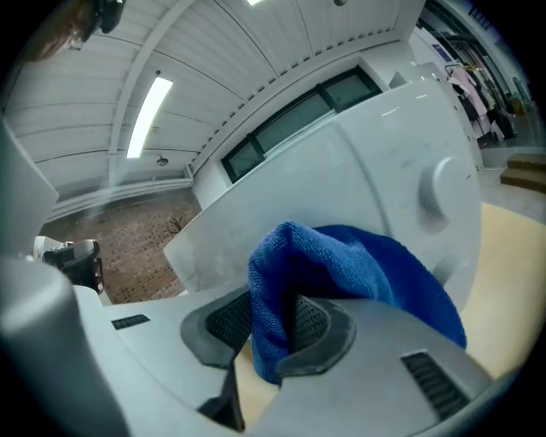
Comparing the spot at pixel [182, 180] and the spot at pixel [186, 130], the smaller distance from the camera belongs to the spot at pixel [186, 130].
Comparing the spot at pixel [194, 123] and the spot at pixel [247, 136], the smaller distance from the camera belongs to the spot at pixel [194, 123].
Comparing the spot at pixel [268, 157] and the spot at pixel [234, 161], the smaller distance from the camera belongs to the spot at pixel [268, 157].
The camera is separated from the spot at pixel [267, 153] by 2.63 m.
